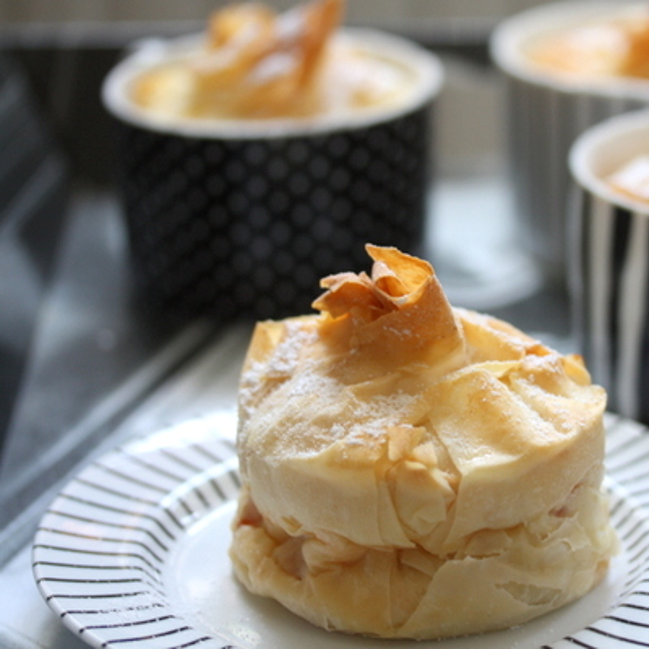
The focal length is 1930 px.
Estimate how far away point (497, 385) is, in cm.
42.5
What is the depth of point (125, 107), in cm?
57.5
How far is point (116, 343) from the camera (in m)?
0.568
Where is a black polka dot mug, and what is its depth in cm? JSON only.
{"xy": [268, 190], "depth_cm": 55.8}
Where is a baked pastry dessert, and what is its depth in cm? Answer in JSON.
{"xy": [416, 464], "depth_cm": 40.9}
